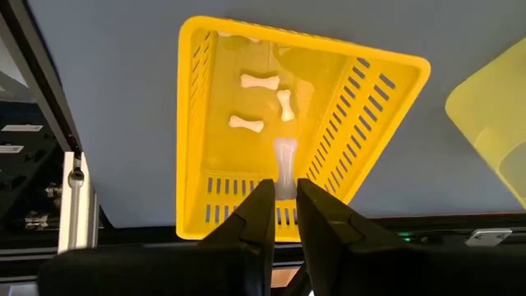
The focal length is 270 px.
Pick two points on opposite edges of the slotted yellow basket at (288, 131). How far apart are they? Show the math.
Actual span ≈ 11.4 cm
Opposite edges: (177, 127), (394, 132)
Span in the image = √((394 − 177)² + (132 − 127)²) = 217 px
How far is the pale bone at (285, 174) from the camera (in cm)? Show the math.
Actual span ≈ 2.5 cm
Opposite edges: (285, 138), (285, 199)
Span in the image = 199 − 138 = 61 px
Depth = focal length × actual span / span in the image = 270 × 2.5 / 61 = 11.1 cm
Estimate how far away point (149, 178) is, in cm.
23.3
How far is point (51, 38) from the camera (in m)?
0.154
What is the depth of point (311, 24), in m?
0.160
